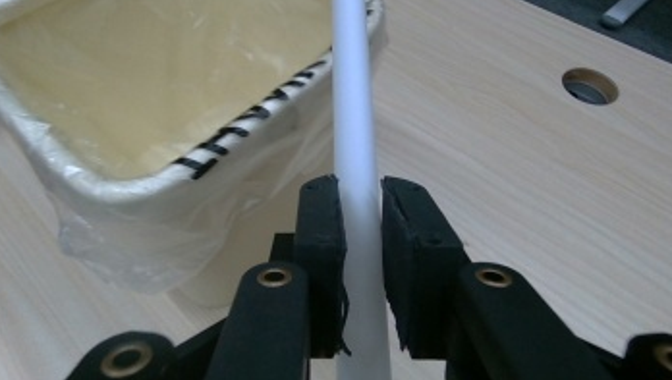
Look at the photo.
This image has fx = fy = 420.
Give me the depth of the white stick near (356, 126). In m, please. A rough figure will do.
0.12m.

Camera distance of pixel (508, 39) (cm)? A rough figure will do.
42cm.

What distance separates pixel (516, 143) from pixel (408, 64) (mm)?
124mm.

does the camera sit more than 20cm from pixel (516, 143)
Yes.

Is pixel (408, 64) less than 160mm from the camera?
No.

